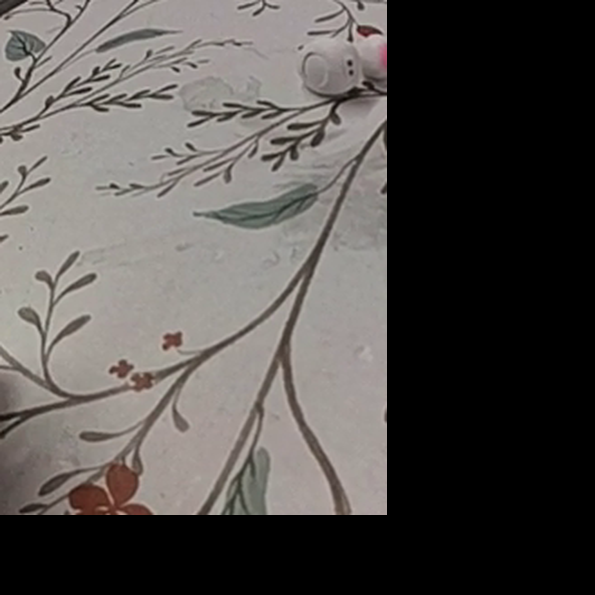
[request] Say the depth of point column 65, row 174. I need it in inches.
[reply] 6.0 in
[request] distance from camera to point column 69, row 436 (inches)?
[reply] 4.0 in
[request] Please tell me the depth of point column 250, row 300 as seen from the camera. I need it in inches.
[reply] 4.5 in
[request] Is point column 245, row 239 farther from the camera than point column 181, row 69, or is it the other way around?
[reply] Point column 181, row 69
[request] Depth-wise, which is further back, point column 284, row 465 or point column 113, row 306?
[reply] Point column 113, row 306
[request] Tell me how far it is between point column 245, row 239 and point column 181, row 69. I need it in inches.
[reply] 3.1 in
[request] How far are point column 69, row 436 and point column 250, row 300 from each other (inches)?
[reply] 1.6 in
